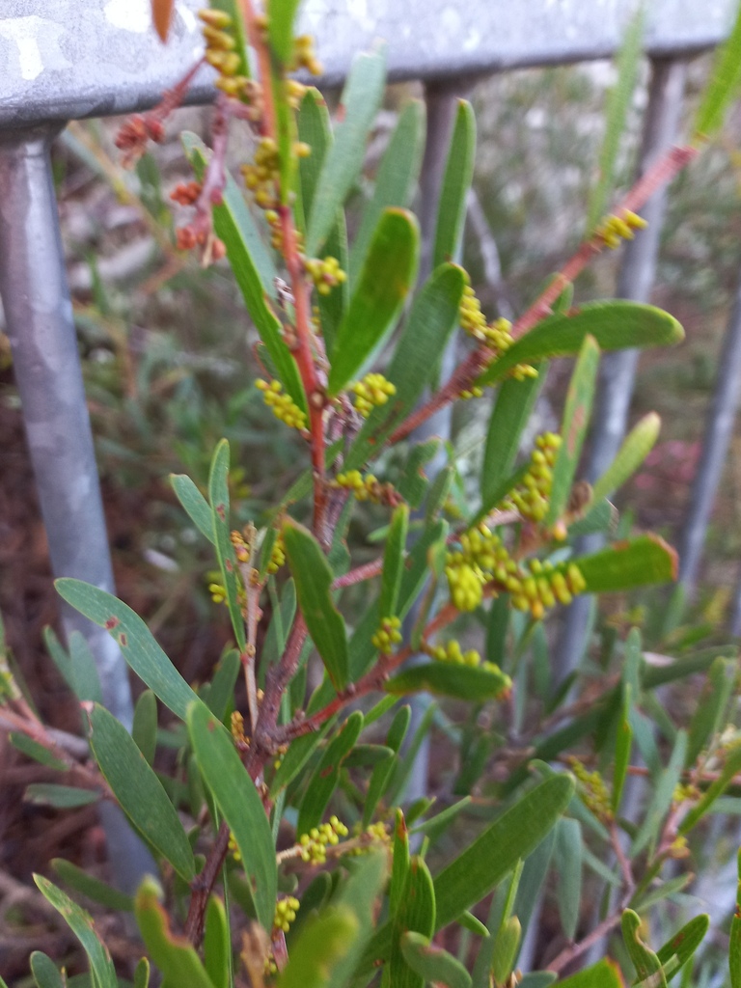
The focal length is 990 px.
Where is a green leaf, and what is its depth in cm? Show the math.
Pixel: (250, 270)
Opposite edges: (191, 133), (303, 410)
Apparent size = sqrt((303 - 191)^2 + (410 - 133)^2) = 299 px
True size: about 8.5 cm
Depth = focal length * true size / apparent size = 990 * 8.5 / 299 = 28.1 cm
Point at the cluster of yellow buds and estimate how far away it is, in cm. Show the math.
Pixel: (224, 53)
Opposite edges: (208, 9), (247, 100)
Apparent size = sqrt((247 - 208)^2 + (100 - 9)^2) = 99 px
True size: about 2.4 cm
Depth = focal length * true size / apparent size = 990 * 2.4 / 99 = 24.0 cm
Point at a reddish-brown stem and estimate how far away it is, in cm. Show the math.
Pixel: (552, 288)
Opposite edges: (393, 443), (689, 147)
Apparent size = sqrt((689 - 393)^2 + (443 - 147)^2) = 419 px
True size: about 12.2 cm
Depth = focal length * true size / apparent size = 990 * 12.2 / 419 = 28.8 cm
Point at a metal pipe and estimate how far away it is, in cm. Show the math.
Pixel: (624, 360)
Opposite edges: (561, 681), (673, 64)
Apparent size = sqrt((673 - 561)^2 + (681 - 64)^2) = 627 px
True size: about 42.6 cm
Depth = focal length * true size / apparent size = 990 * 42.6 / 627 = 67.3 cm
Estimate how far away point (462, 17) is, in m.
0.428
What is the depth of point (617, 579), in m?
0.242
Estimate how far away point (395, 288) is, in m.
0.244
